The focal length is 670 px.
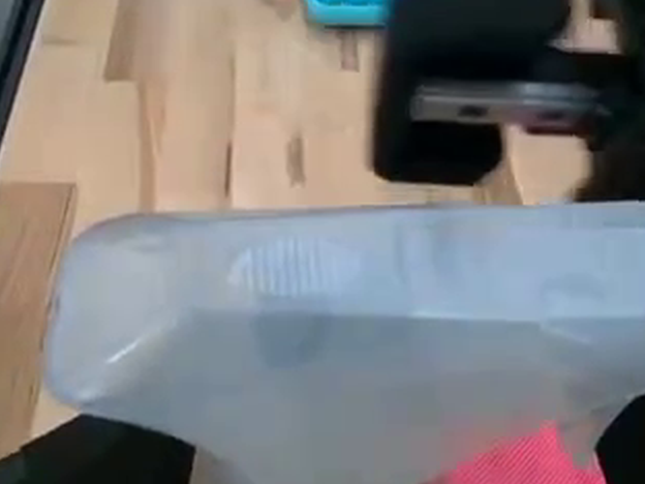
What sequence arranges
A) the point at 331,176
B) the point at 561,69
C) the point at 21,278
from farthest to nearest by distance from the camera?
the point at 331,176 > the point at 21,278 > the point at 561,69

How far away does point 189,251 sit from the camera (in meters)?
0.066

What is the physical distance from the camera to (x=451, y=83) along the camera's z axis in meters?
0.163

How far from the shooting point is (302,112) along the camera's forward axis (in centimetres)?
47.0

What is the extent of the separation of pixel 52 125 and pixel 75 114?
0.017 metres

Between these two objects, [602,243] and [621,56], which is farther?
[621,56]

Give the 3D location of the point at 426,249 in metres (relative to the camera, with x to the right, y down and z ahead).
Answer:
(0.010, 0.001, 0.066)

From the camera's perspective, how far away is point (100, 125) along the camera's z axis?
449 millimetres

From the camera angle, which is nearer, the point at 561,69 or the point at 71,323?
the point at 71,323

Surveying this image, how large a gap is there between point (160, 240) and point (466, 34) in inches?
4.20

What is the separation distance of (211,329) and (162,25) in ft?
1.645

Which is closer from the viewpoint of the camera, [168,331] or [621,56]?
[168,331]

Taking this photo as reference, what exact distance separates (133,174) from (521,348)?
0.387 metres

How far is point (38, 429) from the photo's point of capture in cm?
31.6

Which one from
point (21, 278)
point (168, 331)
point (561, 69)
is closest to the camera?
point (168, 331)

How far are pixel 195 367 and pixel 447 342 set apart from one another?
25 millimetres

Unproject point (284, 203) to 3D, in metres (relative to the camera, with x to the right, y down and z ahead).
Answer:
(-0.023, -0.023, 0.416)

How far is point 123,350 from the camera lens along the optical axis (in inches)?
2.59

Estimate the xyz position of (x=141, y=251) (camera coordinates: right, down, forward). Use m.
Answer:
(-0.018, 0.001, 0.068)

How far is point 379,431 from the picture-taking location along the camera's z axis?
0.257 feet

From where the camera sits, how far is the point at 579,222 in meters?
0.068

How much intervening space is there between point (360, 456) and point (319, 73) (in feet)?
1.445

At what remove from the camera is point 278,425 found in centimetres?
7.8
